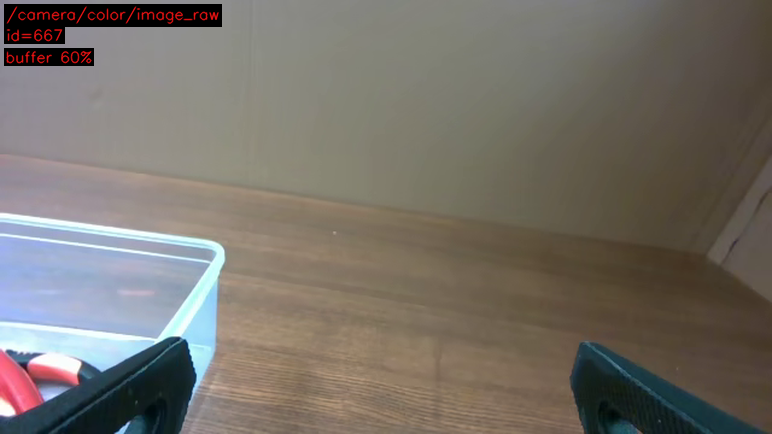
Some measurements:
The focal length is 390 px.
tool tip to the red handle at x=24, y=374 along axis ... 113 mm.
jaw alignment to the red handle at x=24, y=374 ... 232 mm to the left and 127 mm down.
